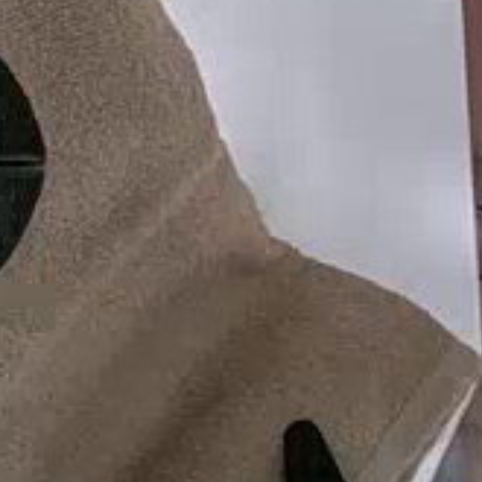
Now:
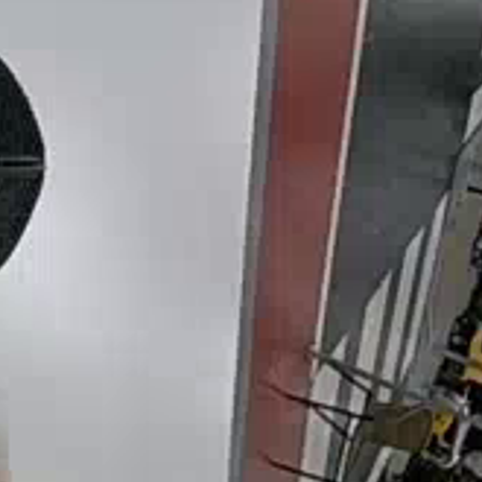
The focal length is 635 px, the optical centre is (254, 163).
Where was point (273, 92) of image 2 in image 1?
out of view
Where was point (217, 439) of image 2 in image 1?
[455, 149]
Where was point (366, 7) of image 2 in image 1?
out of view
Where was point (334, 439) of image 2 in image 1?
out of view
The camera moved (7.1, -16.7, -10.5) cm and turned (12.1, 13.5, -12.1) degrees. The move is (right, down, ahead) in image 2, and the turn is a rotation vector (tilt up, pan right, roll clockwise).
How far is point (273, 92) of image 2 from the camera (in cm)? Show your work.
Match in image 1: out of view, so can't triangulate
Depth by eye ≈ 266.8 cm
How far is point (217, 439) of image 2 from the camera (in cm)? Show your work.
Match in image 1: (455, 149)
Lens distortion: small
Corrected for the turn = (455, 149) rotated by (-12.1, -13.5, 12.1) degrees = (287, 308)
Disparity in y = 308 - 439 = -131 px
Pixels from centre = 308 - 163 = 145 px
Depth = (focal length * move down - pixels from centre * move ahead) / disparity = (635 * (-16.7) - 145 * (-10.5)) / (-131) = (-10604.5 - (-1522.5)) / (-131) = -9082 / (-131) = 69.3 cm
